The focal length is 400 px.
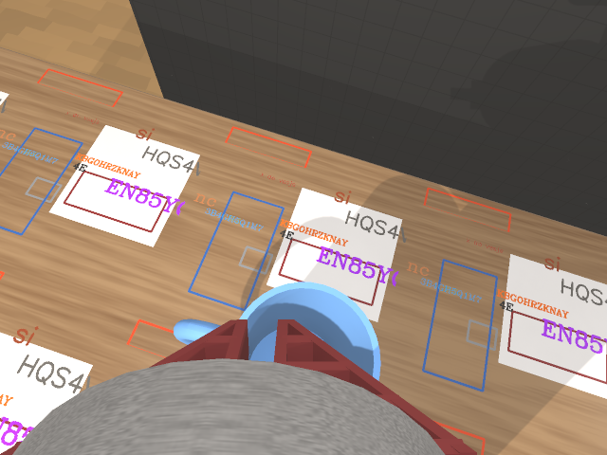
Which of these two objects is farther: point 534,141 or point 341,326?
point 534,141

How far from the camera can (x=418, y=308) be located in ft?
0.982

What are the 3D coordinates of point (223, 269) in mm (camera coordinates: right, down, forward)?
(-60, 31, 300)

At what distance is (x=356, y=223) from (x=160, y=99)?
20.5 centimetres

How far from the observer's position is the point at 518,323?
0.301m

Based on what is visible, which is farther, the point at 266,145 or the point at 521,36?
the point at 521,36

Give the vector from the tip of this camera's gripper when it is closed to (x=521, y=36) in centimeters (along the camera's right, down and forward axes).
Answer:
(27.0, -25.9, 35.8)

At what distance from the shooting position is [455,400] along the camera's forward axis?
27.6 cm

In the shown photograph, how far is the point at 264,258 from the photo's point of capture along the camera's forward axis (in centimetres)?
30.6

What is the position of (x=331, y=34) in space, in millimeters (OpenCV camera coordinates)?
(39, -267, 556)

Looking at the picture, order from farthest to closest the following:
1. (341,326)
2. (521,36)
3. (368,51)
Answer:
(368,51), (521,36), (341,326)

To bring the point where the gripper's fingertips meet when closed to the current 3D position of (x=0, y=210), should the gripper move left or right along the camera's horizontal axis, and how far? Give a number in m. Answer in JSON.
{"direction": "left", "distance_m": 0.218}

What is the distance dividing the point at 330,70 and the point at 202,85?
262 millimetres

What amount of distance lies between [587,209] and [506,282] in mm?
536

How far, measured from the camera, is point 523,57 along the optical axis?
1.636 feet

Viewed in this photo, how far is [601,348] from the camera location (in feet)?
0.978

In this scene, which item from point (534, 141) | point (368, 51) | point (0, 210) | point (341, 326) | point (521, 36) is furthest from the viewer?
point (534, 141)

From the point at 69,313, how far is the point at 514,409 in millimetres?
315

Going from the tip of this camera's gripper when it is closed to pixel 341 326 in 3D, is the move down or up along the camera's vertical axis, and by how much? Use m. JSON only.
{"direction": "down", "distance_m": 0.021}

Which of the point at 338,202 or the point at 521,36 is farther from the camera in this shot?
the point at 521,36

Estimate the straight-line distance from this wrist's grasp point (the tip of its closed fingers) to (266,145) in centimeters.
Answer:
25.0

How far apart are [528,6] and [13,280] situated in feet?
1.830

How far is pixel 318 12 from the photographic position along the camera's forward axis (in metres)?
0.532

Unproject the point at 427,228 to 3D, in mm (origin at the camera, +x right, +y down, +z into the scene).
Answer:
(100, 1, 326)

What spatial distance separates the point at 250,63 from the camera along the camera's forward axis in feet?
2.144

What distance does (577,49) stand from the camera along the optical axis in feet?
1.541
